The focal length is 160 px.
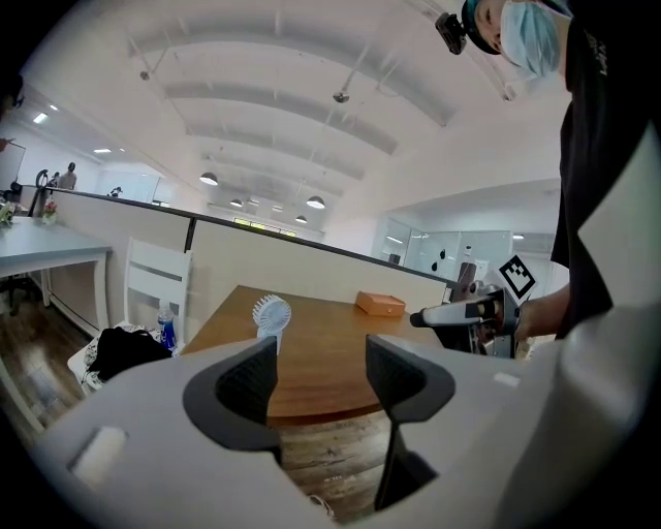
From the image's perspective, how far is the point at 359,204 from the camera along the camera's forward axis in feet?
14.931

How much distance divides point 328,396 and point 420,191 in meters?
3.318

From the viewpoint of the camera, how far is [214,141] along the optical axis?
298.4 cm

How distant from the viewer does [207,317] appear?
0.620 m

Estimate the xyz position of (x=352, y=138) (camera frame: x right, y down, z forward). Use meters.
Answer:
(0.580, -2.870, 3.043)

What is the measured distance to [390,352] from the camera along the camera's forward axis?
0.217 feet

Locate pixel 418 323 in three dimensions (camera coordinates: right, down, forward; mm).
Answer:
(154, 105, 231)

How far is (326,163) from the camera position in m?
4.039

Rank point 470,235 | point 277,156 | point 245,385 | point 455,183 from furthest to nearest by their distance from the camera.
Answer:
point 277,156, point 470,235, point 455,183, point 245,385

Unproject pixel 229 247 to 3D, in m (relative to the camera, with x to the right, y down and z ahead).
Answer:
(-0.449, -0.067, 0.644)

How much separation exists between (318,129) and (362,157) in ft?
4.396

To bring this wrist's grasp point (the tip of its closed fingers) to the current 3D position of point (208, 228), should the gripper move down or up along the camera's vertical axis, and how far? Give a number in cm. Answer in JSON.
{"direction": "up", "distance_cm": 20.6}

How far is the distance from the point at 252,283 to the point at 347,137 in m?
3.887

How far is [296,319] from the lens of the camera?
1.652 feet

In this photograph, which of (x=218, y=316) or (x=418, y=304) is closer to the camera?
(x=218, y=316)

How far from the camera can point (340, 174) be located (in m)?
4.377

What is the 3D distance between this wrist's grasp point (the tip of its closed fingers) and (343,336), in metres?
0.401

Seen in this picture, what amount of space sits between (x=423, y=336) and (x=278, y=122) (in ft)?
14.320

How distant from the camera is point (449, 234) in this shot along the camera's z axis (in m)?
3.507

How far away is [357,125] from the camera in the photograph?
265.2 centimetres

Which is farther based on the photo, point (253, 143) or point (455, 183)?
point (253, 143)

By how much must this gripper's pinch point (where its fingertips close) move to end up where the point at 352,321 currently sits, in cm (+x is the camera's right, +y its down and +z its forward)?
(9.3, 19.0, 49.3)

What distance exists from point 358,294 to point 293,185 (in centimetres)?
542.4

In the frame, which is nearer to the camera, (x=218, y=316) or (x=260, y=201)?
(x=218, y=316)

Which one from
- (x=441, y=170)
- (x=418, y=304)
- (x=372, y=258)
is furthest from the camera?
(x=441, y=170)

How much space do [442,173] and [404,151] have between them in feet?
4.380

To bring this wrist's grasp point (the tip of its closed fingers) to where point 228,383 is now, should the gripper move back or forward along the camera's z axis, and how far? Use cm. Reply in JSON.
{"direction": "back", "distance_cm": 6.0}
